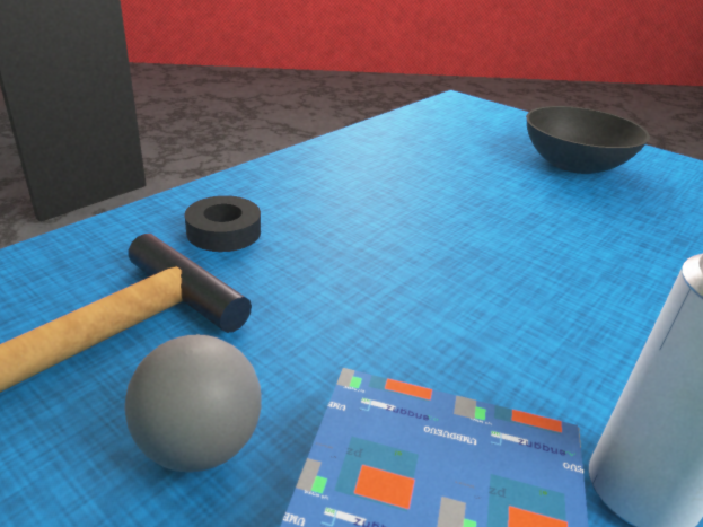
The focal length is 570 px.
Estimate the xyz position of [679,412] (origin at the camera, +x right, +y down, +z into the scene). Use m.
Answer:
(0.136, 0.062, 0.242)

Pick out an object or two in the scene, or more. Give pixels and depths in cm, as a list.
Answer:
- hammer (32, 354): 31.9 cm
- ball (193, 403): 25.2 cm
- bowl (586, 132): 69.6 cm

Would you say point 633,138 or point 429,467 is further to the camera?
point 633,138

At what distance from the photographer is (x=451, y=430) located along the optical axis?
28.0cm

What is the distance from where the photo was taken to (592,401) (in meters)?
0.353

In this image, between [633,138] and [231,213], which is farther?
[633,138]

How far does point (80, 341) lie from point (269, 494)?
5.99 inches

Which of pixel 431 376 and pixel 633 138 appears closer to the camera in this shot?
pixel 431 376

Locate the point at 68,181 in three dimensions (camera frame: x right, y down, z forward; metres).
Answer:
(-0.956, -0.278, 1.880)

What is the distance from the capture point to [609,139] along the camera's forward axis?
0.680 meters

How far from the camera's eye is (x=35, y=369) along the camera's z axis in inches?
12.70

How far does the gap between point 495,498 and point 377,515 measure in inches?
2.10

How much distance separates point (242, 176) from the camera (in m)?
0.579

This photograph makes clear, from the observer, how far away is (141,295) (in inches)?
14.47

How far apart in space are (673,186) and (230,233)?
18.97 inches

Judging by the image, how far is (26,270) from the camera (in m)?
0.419

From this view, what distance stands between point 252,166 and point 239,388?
37.6 centimetres

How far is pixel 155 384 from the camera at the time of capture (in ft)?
0.839
